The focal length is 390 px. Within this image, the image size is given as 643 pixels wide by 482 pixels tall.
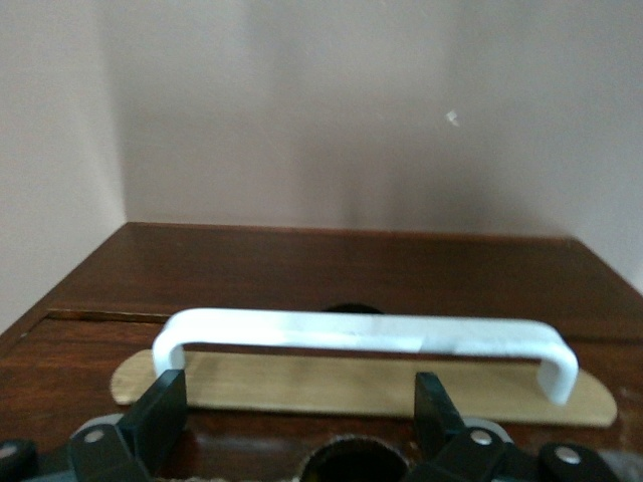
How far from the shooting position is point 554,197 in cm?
28.2

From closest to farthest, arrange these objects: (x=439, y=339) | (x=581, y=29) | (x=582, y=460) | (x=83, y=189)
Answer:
(x=582, y=460), (x=439, y=339), (x=581, y=29), (x=83, y=189)

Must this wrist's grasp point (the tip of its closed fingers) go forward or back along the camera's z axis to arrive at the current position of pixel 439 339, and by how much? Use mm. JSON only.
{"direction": "back", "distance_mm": 19}

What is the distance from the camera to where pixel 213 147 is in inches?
10.70

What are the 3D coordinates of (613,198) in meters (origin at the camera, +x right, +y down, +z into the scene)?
(0.210, -0.034, 0.281)

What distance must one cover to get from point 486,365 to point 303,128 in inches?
7.19

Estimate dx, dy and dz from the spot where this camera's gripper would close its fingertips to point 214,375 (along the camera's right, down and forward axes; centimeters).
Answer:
(-3.7, -0.7, 0.1)

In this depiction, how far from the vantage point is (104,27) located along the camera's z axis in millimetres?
237

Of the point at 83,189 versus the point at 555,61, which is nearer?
the point at 555,61

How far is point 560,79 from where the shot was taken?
24.3cm

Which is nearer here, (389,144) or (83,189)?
(389,144)

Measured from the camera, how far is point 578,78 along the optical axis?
243mm

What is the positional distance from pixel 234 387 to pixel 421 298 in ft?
0.375

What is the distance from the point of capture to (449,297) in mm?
224

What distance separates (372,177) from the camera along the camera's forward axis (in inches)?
10.98

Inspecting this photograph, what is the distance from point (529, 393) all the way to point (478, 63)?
0.192m

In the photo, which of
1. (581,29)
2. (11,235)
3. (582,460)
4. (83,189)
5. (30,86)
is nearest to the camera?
(582,460)

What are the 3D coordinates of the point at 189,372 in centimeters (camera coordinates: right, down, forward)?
(-5.8, 5.4, 16.6)

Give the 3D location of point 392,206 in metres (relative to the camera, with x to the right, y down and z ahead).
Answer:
(0.050, -0.029, 0.289)

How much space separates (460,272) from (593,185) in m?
0.125

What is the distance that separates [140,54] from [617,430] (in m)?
0.314

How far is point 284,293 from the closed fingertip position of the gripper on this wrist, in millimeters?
68

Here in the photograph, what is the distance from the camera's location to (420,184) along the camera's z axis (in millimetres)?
280

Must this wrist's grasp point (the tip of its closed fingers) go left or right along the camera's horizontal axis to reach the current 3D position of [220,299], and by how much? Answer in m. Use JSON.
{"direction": "left", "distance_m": 0.047}

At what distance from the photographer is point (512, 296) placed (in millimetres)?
226

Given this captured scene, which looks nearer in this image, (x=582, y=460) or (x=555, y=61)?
(x=582, y=460)

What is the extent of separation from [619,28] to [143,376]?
0.318 m
